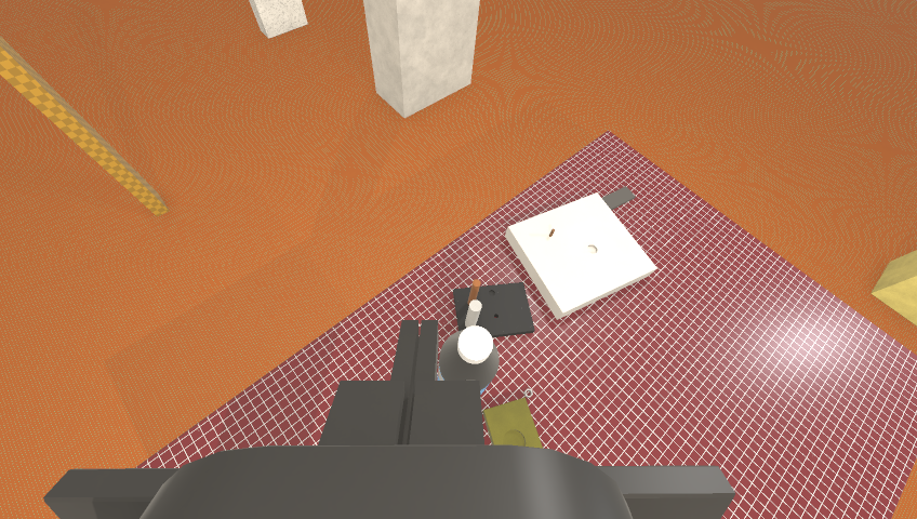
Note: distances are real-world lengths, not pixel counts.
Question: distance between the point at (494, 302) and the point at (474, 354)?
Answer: 21.5 centimetres

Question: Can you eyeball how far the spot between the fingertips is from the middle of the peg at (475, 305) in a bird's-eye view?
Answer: 14.0 centimetres

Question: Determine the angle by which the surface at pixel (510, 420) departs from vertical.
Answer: 90°

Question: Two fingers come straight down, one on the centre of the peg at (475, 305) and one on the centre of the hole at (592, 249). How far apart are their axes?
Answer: 21.5 centimetres

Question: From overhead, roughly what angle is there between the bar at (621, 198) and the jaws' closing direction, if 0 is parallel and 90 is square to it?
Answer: 30°

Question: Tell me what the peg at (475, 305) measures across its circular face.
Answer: 1.5 centimetres

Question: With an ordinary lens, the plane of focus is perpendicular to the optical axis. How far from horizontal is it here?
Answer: 29°

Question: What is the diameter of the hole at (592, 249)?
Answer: 1.5 centimetres

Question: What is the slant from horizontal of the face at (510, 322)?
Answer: 0°

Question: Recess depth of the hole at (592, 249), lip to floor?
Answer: 0.5 centimetres

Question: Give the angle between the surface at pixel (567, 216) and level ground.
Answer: 0°

